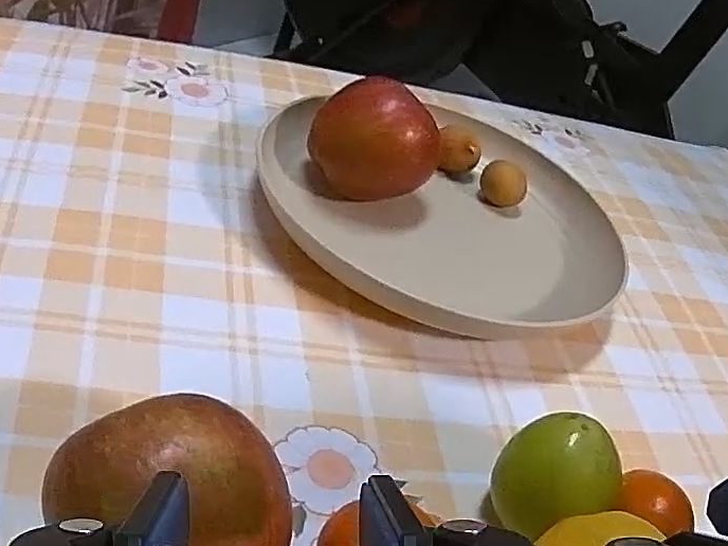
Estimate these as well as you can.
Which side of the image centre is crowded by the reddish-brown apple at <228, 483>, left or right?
left
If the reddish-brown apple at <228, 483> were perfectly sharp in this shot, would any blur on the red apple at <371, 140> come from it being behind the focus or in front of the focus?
behind the focus
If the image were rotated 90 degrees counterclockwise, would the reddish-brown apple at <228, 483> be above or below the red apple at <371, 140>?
below
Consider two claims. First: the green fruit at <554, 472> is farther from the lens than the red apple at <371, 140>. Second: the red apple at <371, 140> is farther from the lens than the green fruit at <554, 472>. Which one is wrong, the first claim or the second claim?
the first claim
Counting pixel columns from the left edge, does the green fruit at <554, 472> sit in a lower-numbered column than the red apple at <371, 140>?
no
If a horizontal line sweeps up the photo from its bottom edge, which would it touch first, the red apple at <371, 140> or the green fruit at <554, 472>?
the green fruit
